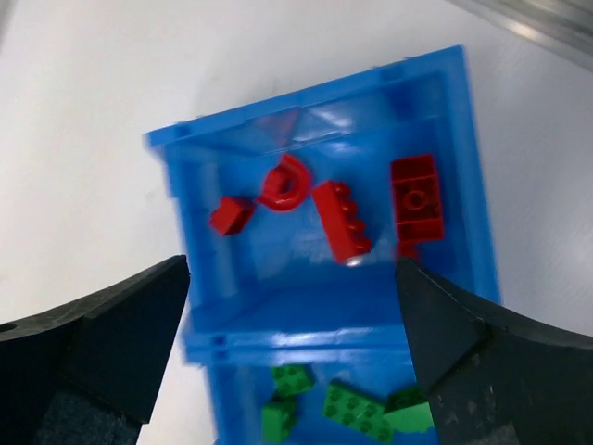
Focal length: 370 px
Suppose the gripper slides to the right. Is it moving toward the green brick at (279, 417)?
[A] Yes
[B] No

B

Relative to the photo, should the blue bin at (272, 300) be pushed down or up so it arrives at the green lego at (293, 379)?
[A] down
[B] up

A

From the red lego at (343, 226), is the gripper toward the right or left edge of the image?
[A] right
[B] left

B

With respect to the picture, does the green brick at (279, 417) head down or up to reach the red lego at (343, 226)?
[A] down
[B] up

B

